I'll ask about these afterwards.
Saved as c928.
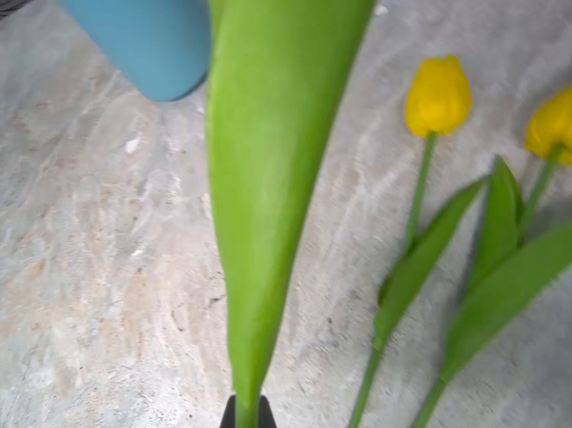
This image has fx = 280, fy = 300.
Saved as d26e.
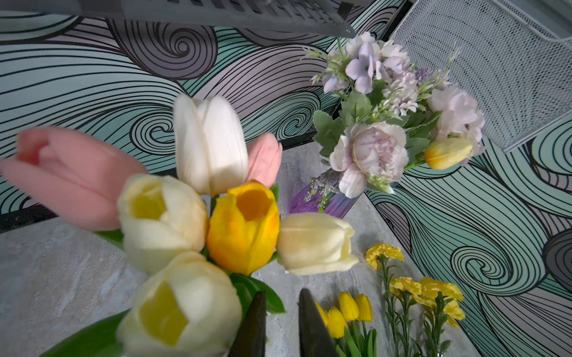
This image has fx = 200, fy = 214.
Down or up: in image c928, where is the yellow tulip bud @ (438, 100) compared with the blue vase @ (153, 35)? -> Down
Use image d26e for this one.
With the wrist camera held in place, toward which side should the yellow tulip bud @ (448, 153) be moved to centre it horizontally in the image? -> Left
